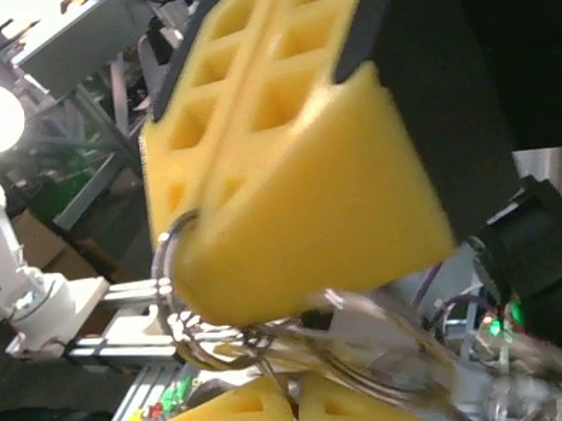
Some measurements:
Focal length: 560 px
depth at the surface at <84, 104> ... 3794 millimeters.
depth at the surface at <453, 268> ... 607 millimeters.
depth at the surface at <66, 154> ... 3974 millimeters.
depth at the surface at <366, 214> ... 76 millimeters.
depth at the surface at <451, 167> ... 86 millimeters.
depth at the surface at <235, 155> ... 81 millimeters.
